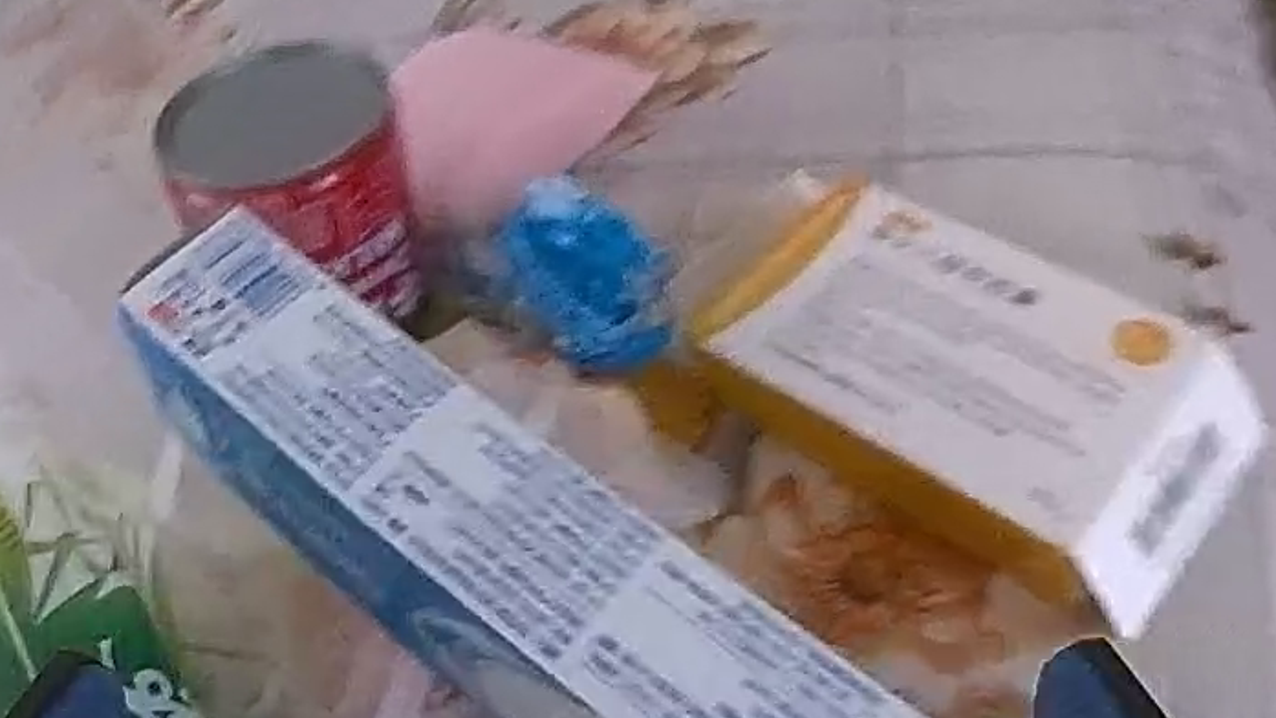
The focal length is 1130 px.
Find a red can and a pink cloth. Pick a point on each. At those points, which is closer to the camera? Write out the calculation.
Red can: pixel (284, 129), depth ≈ 26.6 cm
Pink cloth: pixel (487, 105), depth ≈ 39.4 cm
Comparison: 26.6 < 39.4
Closer to the camera: red can
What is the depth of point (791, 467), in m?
0.263
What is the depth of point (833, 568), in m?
0.241
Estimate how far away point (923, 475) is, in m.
0.231
